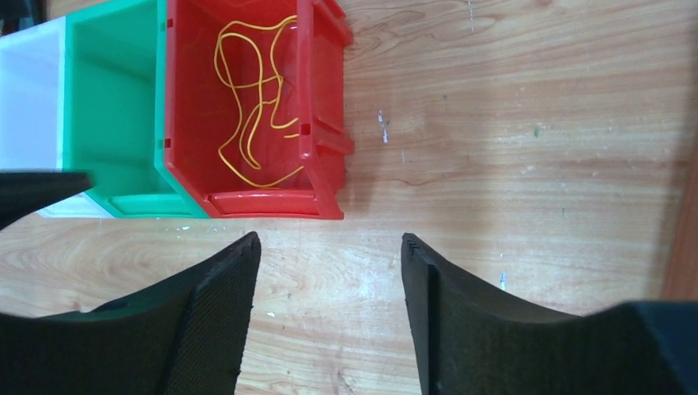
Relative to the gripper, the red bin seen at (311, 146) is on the left.
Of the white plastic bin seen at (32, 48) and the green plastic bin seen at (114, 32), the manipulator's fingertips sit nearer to the green plastic bin.
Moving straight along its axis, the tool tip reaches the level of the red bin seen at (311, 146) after three inches.
